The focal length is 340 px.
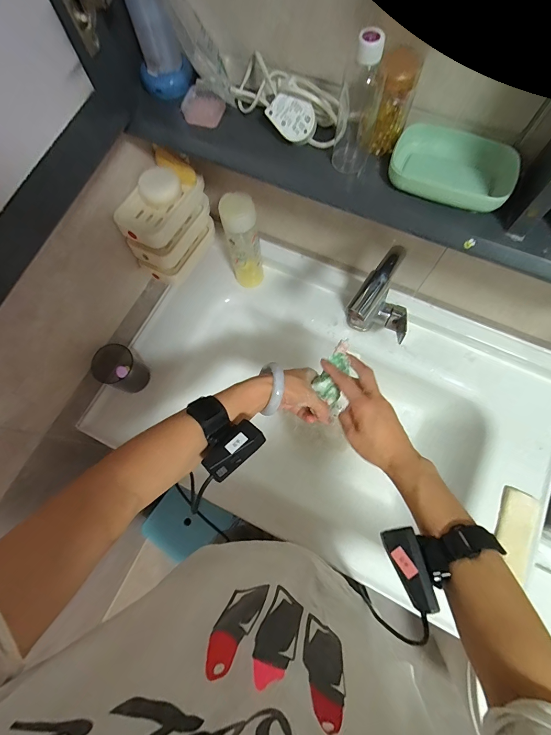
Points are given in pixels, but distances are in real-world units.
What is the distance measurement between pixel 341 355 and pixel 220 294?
0.346 m

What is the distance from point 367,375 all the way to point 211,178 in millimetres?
415

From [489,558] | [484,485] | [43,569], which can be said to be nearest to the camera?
[43,569]

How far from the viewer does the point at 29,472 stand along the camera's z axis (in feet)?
1.825

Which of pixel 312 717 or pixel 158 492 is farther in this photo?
pixel 158 492

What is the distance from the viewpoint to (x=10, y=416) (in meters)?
0.481

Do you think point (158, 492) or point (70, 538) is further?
point (158, 492)

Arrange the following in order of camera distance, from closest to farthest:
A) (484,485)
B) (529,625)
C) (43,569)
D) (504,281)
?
(43,569) → (529,625) → (504,281) → (484,485)

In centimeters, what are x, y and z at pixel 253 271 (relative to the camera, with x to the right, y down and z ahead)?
(-4.7, -20.4, 71.3)

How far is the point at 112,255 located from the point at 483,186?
1.698 ft

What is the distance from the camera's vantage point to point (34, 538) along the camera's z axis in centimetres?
25.9

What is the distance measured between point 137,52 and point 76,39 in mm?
103

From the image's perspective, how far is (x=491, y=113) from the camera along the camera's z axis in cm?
33.8

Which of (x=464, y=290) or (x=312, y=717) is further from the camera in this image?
(x=464, y=290)

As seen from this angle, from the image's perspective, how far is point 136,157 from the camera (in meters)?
0.504

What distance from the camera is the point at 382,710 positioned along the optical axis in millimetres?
304

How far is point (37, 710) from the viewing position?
0.625 feet

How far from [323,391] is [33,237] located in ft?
1.236

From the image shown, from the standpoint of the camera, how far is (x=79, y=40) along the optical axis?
33.4cm

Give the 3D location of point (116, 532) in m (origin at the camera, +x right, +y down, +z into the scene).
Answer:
(-0.145, 0.150, 0.311)

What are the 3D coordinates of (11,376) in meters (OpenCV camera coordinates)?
(-0.357, 0.012, 0.456)

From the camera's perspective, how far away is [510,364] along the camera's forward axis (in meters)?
0.635

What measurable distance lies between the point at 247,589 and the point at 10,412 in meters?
0.401
